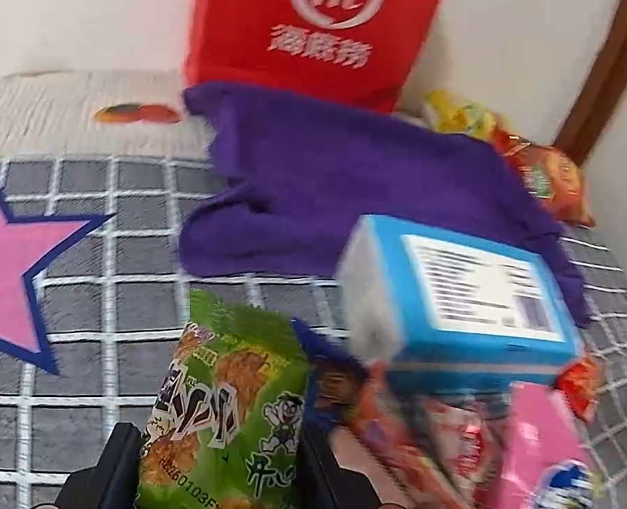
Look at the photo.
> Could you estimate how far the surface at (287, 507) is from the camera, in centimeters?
9.1 cm from the camera.
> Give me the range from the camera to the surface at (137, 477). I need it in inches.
Around 3.4 in.
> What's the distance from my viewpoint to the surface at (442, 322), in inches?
Roughly 8.2 in.
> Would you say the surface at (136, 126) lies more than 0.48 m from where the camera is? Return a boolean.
false
